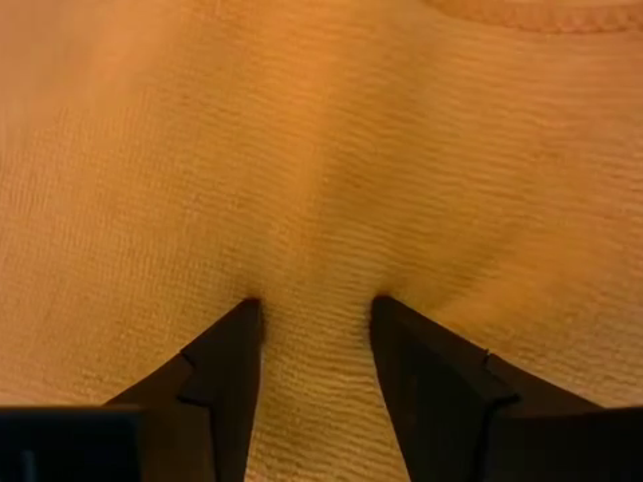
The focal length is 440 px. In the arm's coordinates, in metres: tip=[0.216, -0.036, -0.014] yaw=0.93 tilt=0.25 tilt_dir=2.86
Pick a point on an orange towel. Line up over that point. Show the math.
Orange towel: at (137, 161)
Where the gripper would land: (310, 321)
Error right in the picture: about -0.044 m
Error up in the picture: about 0.041 m
Picture right, in the arm's axes = (cos(yaw), sin(yaw)) = (cos(0.93), sin(0.93)) = (0.598, 0.802)
Picture up, in the arm's axes = (-sin(yaw), cos(yaw)) = (-0.802, 0.598)
Move = error right * picture right + error up * picture up = -0.044 * (0.598, 0.802) + 0.041 * (-0.802, 0.598) = (-0.059, -0.011) m
Target = tip + move = (0.216, -0.036) + (-0.059, -0.011) = (0.157, -0.047) m
Distance to move = sqrt((-0.059)^2 + (-0.011)^2) = 0.060 m
Lined up before the move (within 0.02 m)? 0.060 >= 0.02, so no
